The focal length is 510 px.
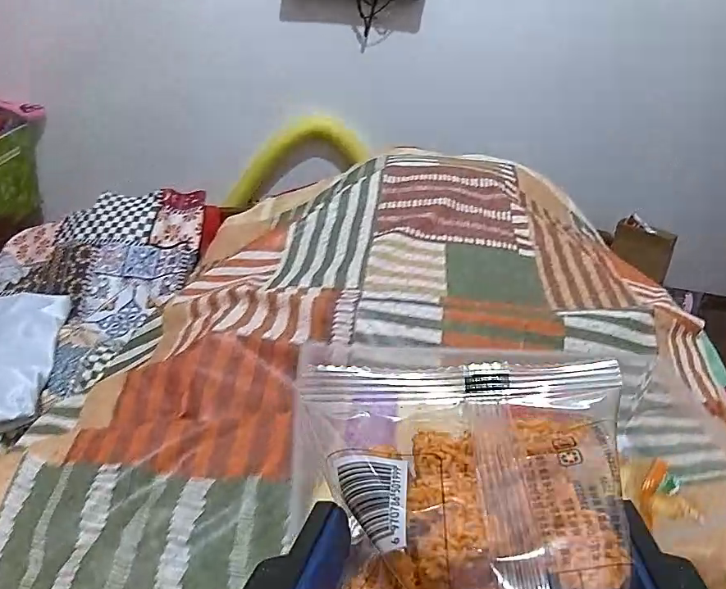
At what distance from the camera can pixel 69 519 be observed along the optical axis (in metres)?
0.250

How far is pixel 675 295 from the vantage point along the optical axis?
143.5 centimetres

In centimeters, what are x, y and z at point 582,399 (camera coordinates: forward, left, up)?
(12.0, -5.7, -2.7)

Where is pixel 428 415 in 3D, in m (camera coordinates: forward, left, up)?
(0.124, -0.016, -0.031)

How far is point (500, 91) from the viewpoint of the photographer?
1.487 metres

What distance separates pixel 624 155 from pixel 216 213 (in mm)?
1380

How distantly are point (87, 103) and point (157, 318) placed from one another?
1337 mm

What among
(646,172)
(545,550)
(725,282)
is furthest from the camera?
(725,282)

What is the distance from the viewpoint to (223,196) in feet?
5.360

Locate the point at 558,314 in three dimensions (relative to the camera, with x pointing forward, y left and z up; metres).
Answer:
(0.478, -0.194, -0.018)

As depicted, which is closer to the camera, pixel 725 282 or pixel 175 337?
pixel 175 337

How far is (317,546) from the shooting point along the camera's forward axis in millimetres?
91

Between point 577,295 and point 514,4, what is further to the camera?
point 514,4

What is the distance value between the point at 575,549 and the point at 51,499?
317mm

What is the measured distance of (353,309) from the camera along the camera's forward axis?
1.485ft

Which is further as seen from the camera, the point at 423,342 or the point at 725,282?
the point at 725,282

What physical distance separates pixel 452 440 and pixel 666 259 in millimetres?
1596

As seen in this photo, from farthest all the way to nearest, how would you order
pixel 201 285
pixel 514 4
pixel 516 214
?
pixel 514 4, pixel 516 214, pixel 201 285

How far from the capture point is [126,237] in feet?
3.066

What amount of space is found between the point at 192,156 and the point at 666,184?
5.521 feet

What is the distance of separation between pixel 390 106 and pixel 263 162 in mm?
428

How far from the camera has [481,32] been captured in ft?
4.558

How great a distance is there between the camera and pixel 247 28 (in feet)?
4.491
